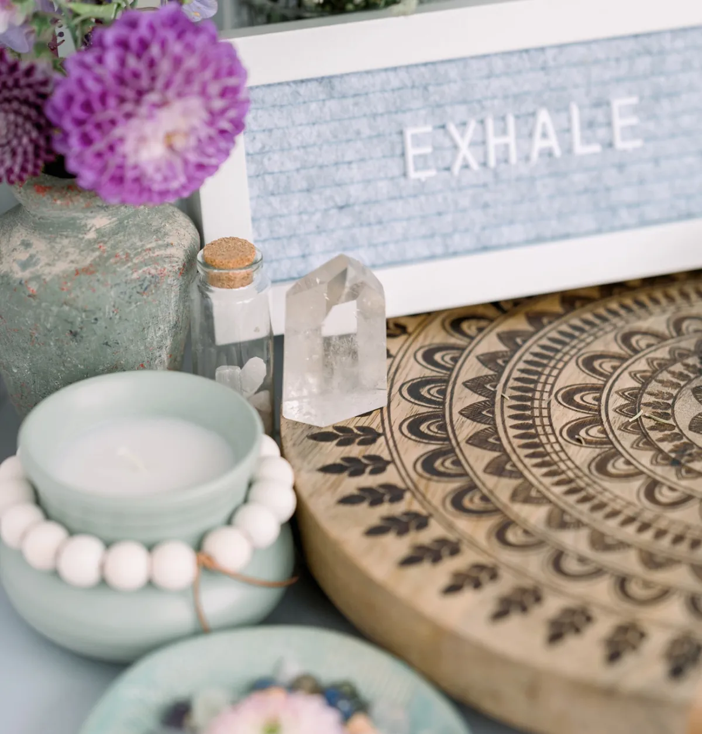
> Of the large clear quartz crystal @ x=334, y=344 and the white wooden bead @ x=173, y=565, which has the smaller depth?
white wooden bead
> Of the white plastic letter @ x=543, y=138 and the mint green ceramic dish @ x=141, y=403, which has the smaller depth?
mint green ceramic dish
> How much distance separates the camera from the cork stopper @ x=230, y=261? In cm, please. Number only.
48
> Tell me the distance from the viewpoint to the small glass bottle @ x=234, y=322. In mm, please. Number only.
502
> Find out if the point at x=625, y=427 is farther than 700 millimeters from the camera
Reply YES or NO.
NO
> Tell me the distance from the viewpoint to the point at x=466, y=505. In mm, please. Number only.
455
